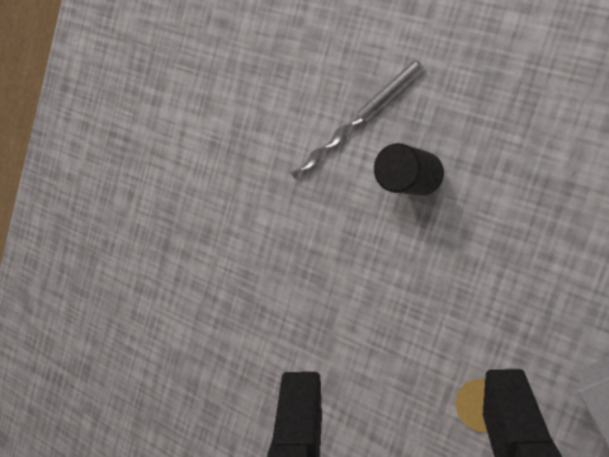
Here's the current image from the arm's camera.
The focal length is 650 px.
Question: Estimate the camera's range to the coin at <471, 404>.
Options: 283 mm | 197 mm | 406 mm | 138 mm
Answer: 283 mm

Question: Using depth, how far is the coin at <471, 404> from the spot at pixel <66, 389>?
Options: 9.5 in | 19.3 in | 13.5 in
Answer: 9.5 in

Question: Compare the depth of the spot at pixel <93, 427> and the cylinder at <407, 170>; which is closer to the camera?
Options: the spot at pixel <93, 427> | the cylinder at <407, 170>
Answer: the cylinder at <407, 170>

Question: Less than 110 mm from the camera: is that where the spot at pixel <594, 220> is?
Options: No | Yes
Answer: No

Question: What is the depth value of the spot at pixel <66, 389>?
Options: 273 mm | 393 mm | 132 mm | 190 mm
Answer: 393 mm

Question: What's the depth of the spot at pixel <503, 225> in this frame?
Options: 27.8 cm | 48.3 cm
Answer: 27.8 cm

